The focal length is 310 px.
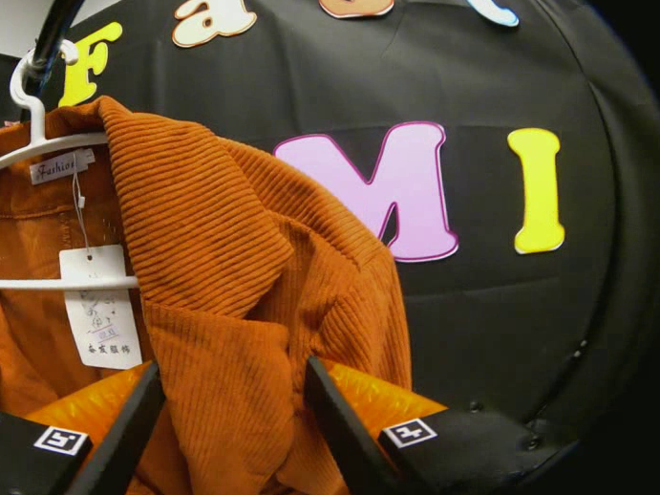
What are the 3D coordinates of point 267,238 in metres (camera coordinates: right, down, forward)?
(-0.030, -0.005, 0.145)

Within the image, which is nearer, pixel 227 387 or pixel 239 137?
pixel 227 387

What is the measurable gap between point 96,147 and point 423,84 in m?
0.669

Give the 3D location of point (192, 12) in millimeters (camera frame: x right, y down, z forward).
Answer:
(-312, -759, 556)

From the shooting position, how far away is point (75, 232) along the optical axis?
143mm

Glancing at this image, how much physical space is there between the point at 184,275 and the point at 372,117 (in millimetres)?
591

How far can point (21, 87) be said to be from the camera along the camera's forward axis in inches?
3.85

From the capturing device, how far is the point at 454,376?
67.6 centimetres

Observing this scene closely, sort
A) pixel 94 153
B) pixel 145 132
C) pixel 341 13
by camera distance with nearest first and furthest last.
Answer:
pixel 145 132 → pixel 94 153 → pixel 341 13

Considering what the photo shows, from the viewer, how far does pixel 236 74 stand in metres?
0.588

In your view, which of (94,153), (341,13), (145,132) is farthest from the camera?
(341,13)

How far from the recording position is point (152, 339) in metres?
0.118

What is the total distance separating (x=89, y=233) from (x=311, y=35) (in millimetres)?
716

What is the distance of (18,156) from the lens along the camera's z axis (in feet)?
0.358

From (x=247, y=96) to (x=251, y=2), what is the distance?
36.1 cm

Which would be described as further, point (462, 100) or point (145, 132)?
point (462, 100)

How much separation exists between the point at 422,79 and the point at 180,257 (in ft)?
2.261

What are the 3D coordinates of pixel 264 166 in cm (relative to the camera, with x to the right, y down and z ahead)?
(-3.4, -4.9, 15.7)

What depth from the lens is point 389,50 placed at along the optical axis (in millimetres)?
570

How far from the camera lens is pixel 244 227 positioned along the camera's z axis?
13.9cm

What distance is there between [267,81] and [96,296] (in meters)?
0.641

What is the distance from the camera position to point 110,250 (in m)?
0.147

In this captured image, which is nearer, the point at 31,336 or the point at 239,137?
the point at 31,336
